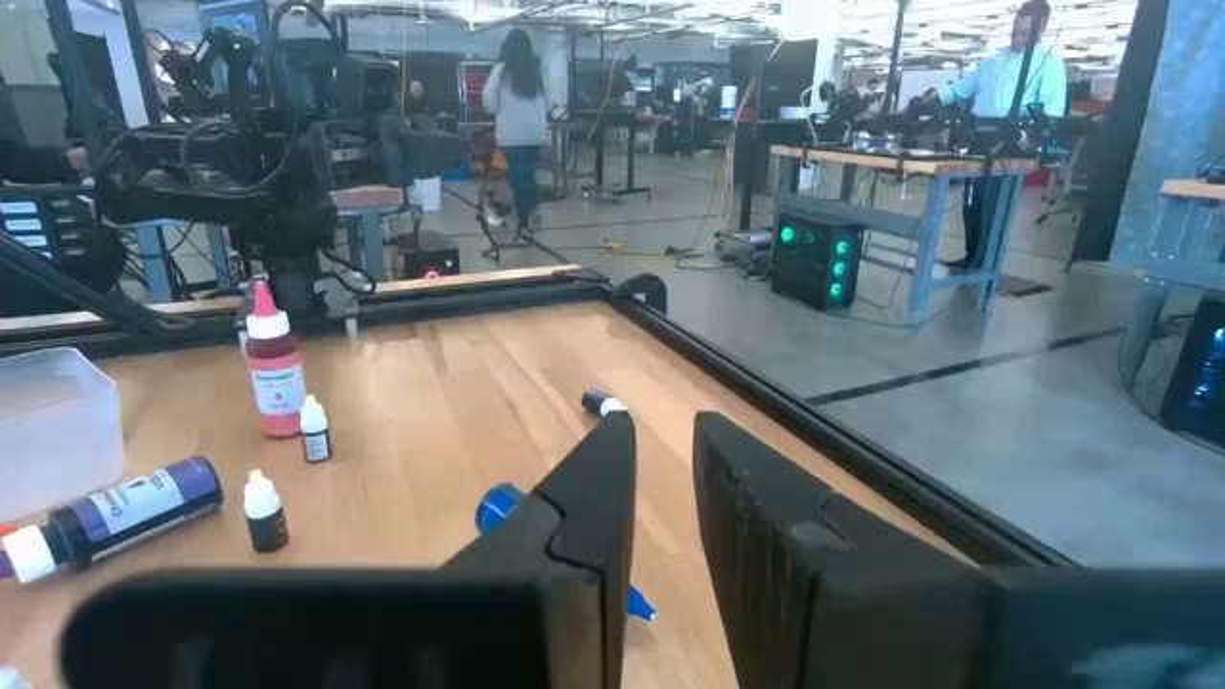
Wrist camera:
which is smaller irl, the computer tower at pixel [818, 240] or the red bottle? The red bottle
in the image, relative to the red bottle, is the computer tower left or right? Right
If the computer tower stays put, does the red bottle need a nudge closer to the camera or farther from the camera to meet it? Farther
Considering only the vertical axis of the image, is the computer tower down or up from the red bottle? Up
